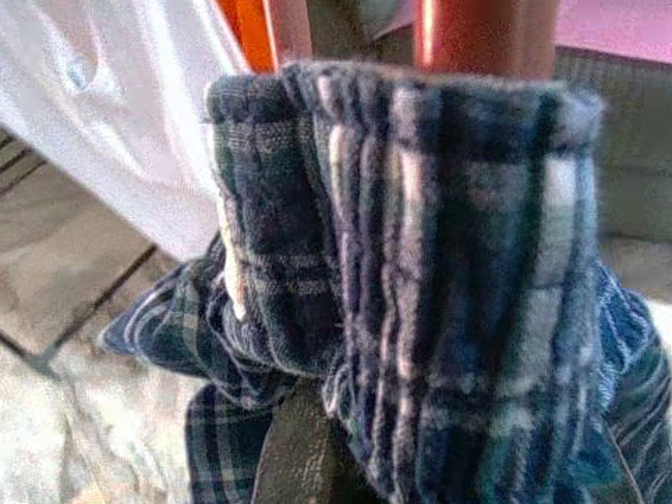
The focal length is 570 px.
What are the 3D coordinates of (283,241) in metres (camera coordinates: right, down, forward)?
(-0.006, -0.001, 0.065)

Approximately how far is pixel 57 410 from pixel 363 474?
118.6 cm

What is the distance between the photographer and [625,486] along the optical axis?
0.202 ft

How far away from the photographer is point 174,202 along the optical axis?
2.803 feet

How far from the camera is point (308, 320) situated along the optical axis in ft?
0.220

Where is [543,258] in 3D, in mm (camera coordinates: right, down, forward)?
(22, 1, 58)

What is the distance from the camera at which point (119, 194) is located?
34.99 inches

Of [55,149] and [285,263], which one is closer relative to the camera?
[285,263]

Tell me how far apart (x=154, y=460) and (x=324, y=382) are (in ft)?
3.292

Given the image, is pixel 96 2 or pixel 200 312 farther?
pixel 96 2

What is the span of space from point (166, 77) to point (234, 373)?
0.679 meters

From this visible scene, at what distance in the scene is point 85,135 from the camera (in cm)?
81.6

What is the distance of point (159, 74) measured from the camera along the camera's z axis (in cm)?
70.5

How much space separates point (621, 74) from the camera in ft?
2.437

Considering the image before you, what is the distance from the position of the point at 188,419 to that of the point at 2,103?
87.5 cm

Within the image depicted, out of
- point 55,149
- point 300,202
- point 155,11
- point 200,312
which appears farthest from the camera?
point 55,149

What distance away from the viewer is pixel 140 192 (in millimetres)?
865

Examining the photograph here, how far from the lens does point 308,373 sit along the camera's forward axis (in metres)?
0.069

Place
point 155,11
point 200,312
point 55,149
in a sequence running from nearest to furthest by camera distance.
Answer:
point 200,312, point 155,11, point 55,149

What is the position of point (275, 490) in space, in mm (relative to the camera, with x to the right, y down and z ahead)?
(-7, 26, 62)

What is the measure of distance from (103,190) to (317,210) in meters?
0.905

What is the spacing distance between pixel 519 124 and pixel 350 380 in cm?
3.1

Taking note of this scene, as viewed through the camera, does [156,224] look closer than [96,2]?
No
